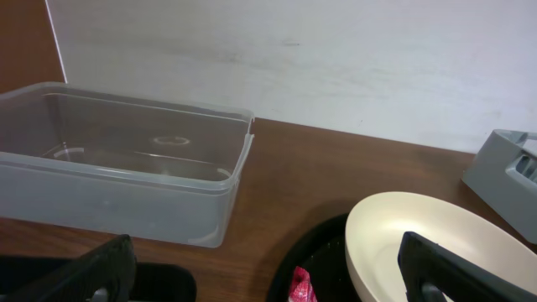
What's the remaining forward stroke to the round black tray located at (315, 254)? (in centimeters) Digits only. 15.0
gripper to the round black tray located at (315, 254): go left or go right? right
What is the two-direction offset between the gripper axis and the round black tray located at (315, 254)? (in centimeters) right: 5.2, down: 16.4
